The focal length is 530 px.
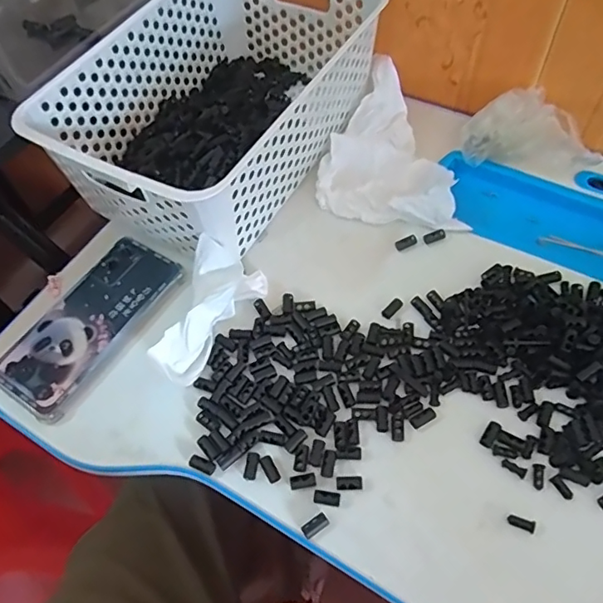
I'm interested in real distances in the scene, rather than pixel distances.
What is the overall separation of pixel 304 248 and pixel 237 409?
0.532 feet

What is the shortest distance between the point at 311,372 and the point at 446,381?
0.336 ft

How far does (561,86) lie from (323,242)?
0.897 ft

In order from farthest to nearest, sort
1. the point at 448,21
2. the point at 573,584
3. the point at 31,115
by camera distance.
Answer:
1. the point at 448,21
2. the point at 31,115
3. the point at 573,584

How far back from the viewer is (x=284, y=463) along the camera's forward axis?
37.6 centimetres

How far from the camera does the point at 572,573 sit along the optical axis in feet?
1.082

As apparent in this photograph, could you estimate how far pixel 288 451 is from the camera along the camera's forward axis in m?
0.380

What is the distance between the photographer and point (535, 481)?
36.2 cm

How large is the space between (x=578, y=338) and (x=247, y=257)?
278 millimetres

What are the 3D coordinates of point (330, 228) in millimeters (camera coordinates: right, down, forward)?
(28, -68, 494)

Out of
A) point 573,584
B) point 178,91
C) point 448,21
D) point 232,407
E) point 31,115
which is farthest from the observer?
point 178,91

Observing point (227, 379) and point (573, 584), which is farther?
point (227, 379)

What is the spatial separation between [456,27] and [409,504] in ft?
1.437

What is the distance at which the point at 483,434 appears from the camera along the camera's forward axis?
14.88 inches

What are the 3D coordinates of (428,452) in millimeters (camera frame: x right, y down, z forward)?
(90, 107, 376)

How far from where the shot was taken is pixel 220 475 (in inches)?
14.79

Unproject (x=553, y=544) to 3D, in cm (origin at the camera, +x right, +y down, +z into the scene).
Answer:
(16.2, 15.6, 34.0)

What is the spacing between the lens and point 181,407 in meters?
0.404

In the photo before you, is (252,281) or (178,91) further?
(178,91)

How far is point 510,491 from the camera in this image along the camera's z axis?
36.0cm

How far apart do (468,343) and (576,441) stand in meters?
0.100

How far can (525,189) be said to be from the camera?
0.518 m
